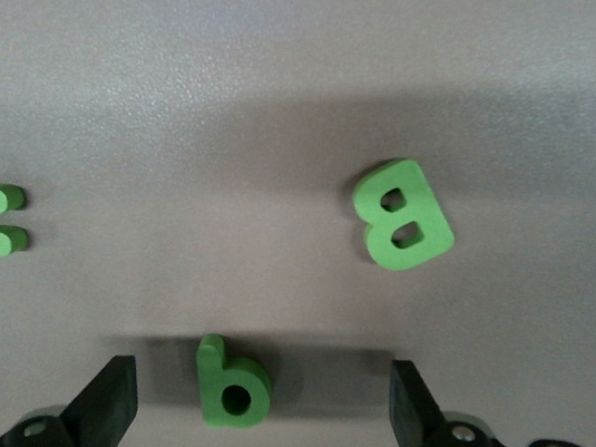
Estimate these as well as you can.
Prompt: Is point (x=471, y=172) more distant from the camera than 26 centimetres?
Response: no

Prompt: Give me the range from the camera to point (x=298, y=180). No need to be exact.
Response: The camera's distance to point (x=298, y=180) comes out to 14 centimetres.

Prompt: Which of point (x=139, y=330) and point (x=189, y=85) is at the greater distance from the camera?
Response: In terms of distance to the camera, between point (x=139, y=330) and point (x=189, y=85) the larger belongs to point (x=139, y=330).

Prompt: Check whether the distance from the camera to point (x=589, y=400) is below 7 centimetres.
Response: no

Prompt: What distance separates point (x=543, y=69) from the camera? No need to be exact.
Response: Judging by eye, point (x=543, y=69) is 13 centimetres from the camera.

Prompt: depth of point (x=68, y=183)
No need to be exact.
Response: From the lens, point (x=68, y=183) is about 14 centimetres away.

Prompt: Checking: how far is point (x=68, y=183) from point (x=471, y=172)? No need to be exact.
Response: The estimated distance from point (x=471, y=172) to point (x=68, y=183) is 13 centimetres.

